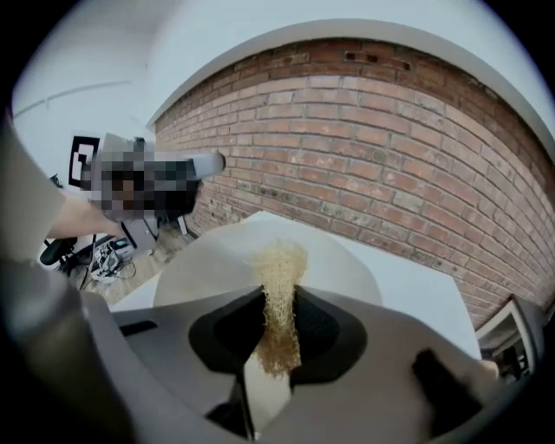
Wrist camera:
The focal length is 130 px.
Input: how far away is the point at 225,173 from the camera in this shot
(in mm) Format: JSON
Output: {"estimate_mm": 744}
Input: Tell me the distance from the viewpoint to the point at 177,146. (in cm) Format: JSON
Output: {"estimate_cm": 95.9}
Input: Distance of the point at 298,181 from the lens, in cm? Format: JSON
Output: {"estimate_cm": 53.7}
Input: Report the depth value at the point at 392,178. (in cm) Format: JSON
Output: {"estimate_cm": 35.0}
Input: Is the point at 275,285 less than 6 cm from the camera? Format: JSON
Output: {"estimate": false}
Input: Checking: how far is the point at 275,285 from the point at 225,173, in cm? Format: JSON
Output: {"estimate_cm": 81.3}
